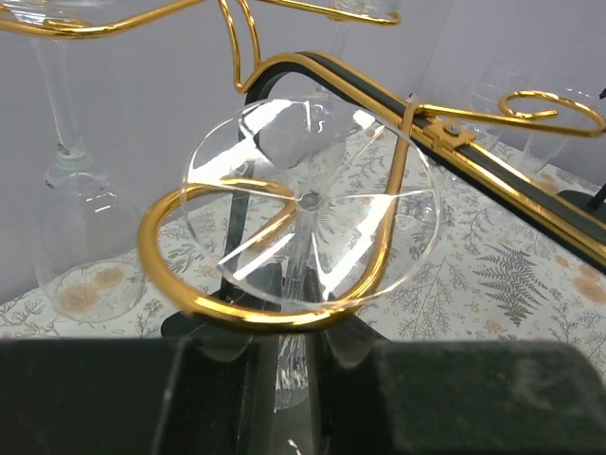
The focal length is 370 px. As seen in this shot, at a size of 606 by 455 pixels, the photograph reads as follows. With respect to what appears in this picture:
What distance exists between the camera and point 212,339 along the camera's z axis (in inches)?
2.89

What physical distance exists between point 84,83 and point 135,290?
0.21 meters

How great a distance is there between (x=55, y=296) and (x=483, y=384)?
438mm

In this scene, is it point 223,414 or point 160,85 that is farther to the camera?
point 160,85

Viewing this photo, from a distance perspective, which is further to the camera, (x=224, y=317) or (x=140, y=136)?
(x=140, y=136)

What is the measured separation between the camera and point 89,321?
362 millimetres

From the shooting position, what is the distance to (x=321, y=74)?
0.19 metres

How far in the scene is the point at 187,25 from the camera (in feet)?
1.23

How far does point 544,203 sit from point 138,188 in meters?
0.41

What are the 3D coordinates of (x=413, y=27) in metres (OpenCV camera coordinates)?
(0.247, -0.428, 0.773)

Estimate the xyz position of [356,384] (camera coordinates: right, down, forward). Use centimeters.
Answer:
(0.7, 1.9, 4.5)

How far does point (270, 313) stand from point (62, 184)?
0.36 m

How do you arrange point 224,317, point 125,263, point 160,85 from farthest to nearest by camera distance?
point 125,263 > point 160,85 > point 224,317

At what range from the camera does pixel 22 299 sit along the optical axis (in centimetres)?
36.9

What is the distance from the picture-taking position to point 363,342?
2.96 inches

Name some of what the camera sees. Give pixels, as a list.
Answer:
- wine glass (311, 201)

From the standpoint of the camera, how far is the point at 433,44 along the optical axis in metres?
0.89

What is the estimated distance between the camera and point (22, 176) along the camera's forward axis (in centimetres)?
32.6
